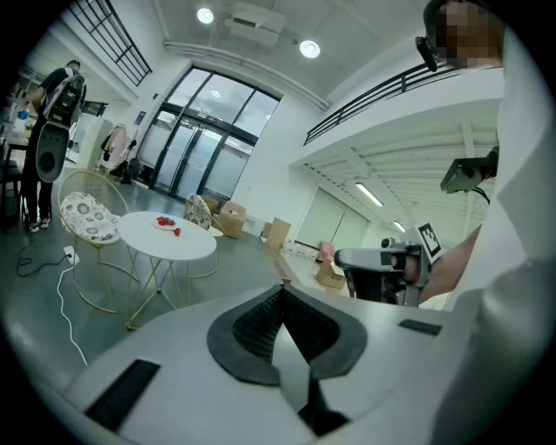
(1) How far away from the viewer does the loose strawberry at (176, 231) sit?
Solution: roughly 1.8 feet
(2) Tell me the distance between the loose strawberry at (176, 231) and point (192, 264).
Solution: roughly 3.5 feet
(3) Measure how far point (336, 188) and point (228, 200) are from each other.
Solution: roughly 12.6 feet
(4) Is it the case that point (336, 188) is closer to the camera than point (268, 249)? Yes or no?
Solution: no
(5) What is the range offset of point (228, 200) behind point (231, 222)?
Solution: roughly 3.8 feet
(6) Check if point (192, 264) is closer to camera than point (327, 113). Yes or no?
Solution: yes
